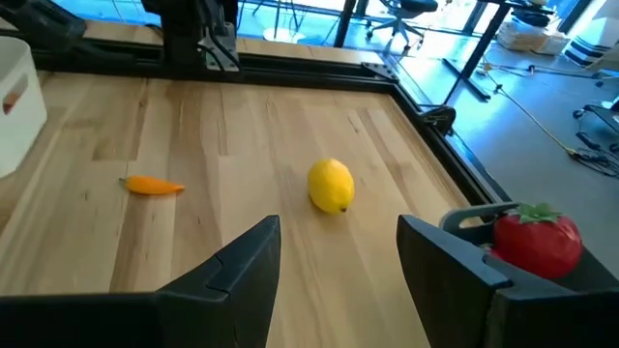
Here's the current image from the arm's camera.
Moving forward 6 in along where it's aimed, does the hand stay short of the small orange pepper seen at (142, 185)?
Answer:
yep
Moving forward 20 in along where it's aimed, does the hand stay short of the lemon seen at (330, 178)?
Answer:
nope
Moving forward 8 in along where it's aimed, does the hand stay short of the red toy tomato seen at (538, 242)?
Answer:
nope
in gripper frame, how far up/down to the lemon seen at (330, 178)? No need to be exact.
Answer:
The up/down offset of the lemon seen at (330, 178) from the tool axis, in the tool frame, is 7 cm down.
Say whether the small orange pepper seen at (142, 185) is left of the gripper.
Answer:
yep
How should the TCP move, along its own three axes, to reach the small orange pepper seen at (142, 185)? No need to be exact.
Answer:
You'd move 18 cm left, 6 cm down and 19 cm forward.
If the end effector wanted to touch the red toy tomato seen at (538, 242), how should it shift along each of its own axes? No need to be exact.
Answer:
The fingertips will meet the red toy tomato seen at (538, 242) after a gripper-frame move of 18 cm right, 9 cm down and 13 cm forward.
